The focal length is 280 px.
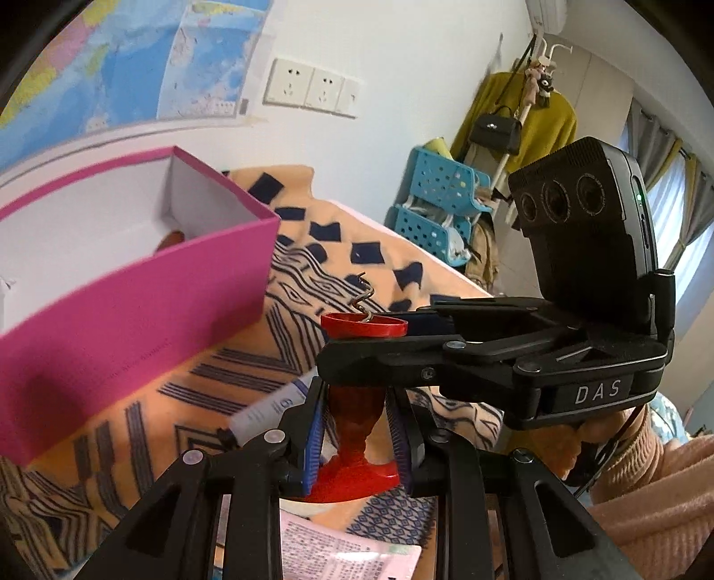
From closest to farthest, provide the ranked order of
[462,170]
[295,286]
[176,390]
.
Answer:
[176,390] → [295,286] → [462,170]

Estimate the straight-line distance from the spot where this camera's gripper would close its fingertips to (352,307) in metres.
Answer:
0.177

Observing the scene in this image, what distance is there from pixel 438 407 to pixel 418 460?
6.90 inches

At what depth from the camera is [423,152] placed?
0.745m

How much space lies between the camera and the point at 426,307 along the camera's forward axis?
14.3cm

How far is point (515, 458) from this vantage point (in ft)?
0.207

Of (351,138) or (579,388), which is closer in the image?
(579,388)

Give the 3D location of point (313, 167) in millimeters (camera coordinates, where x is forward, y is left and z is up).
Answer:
(515, 93, 310)

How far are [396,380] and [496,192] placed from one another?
47.10 inches

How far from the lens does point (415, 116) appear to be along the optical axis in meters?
0.642

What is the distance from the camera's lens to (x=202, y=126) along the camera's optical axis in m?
0.281

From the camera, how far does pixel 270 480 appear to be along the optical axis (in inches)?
2.36

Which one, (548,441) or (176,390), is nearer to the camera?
(548,441)

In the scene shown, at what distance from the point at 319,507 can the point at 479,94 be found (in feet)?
4.405

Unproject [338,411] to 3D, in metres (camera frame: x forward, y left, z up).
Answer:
(0.112, 0.008, -0.041)

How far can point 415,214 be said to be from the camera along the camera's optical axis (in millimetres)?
849

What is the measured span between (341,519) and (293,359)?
13.4cm

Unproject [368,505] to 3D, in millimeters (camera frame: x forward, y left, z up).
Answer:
(153, -7, -129)

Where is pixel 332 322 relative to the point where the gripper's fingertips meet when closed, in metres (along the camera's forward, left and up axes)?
(-0.027, 0.009, 0.032)

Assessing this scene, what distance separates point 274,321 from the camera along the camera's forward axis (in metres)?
0.252

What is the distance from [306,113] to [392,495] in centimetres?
56.6

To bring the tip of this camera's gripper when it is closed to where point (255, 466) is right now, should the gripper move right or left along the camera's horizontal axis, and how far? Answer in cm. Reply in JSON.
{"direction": "left", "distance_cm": 2.8}

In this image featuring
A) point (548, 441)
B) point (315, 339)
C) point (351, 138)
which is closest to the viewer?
point (548, 441)

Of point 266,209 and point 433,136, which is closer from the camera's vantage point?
point 266,209

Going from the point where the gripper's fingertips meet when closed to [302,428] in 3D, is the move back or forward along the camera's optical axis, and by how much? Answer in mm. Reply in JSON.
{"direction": "back", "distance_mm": 48}

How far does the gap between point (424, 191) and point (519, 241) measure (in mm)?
1094

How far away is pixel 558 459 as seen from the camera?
0.111m
